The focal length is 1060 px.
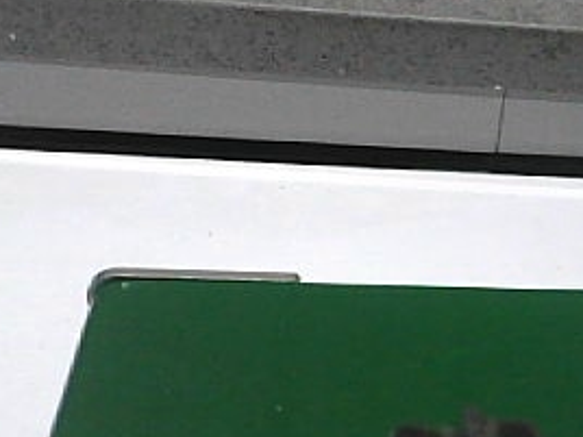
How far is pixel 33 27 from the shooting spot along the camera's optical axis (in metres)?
0.574

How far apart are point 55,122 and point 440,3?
22.1 centimetres

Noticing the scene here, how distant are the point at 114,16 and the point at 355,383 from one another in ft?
0.880

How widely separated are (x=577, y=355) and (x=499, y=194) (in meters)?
0.208

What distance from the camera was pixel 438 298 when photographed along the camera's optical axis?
0.413 meters

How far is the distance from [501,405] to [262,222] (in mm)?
224

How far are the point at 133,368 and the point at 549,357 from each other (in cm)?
15.0

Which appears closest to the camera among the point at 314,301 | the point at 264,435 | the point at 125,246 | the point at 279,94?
the point at 264,435

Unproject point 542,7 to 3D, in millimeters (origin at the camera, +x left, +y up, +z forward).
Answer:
(-132, 112, 556)

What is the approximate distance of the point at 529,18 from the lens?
1.786 ft

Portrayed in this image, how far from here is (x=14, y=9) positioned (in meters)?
0.568

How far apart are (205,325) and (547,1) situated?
0.908 ft

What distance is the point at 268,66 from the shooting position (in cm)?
57.3

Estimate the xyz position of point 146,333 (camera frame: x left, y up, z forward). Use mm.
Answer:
(52, -42, 401)

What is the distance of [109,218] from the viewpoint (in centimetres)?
56.7

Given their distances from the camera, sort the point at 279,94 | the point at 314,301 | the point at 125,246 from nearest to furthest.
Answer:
the point at 314,301 → the point at 125,246 → the point at 279,94

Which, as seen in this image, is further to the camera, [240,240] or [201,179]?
[201,179]

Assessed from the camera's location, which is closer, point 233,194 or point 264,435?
point 264,435

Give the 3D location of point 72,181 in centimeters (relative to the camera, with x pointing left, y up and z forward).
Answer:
(11.4, 1.9, 59.3)

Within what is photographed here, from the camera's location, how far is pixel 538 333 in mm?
397

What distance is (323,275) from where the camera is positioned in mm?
531

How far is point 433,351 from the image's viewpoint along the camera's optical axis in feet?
1.283

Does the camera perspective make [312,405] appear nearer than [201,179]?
Yes
